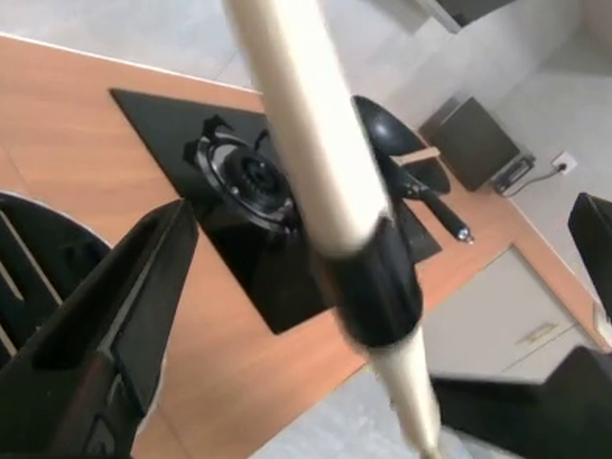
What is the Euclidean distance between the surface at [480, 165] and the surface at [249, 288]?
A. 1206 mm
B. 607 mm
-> A.
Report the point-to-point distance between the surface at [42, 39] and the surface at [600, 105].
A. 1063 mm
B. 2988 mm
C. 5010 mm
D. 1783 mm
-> D.
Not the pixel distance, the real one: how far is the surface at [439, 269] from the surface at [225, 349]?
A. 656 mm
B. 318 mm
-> A.
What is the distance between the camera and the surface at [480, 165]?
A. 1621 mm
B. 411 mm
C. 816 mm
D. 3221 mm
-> A.
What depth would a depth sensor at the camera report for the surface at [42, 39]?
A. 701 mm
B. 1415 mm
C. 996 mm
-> A.
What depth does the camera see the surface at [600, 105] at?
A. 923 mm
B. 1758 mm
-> B.
